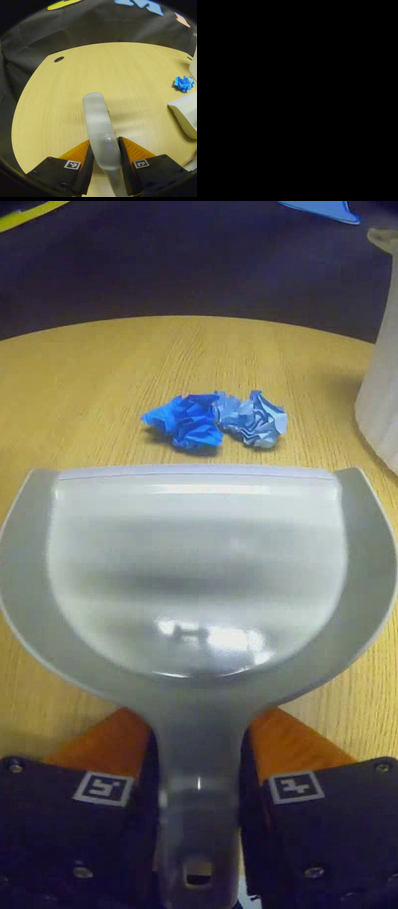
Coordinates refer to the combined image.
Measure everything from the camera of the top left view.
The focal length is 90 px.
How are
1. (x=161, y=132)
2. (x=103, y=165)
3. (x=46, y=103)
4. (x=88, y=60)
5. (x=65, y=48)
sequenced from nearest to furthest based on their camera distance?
1. (x=103, y=165)
2. (x=161, y=132)
3. (x=46, y=103)
4. (x=88, y=60)
5. (x=65, y=48)

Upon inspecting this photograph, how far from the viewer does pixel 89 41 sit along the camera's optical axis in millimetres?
407

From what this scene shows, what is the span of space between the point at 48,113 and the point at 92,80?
15.7cm

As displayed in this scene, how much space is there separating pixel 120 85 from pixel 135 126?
120 mm

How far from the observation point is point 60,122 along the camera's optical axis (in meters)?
0.18

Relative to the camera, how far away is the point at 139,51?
30.8 cm

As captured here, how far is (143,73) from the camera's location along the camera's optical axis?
227 millimetres

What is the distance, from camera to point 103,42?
41.8 centimetres

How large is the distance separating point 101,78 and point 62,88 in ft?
0.40

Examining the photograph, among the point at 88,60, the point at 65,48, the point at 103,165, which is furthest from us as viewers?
the point at 65,48

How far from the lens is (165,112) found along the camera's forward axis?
0.501ft

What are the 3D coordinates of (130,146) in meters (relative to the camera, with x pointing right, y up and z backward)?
(0.045, -0.078, -0.101)

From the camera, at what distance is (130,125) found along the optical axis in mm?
154

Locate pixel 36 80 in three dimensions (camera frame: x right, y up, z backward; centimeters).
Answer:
(-27.1, 8.9, -29.9)

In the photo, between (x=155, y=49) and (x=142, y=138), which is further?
(x=155, y=49)

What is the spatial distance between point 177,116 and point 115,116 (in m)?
0.15

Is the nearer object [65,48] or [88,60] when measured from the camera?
[88,60]

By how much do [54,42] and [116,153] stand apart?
0.63m

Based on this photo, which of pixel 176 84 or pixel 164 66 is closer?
pixel 176 84

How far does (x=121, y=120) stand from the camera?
16.3cm

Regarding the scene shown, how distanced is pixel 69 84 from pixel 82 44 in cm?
36.7

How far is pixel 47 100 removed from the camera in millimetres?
224

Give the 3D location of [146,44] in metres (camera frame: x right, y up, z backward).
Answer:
(0.278, 0.372, -0.365)
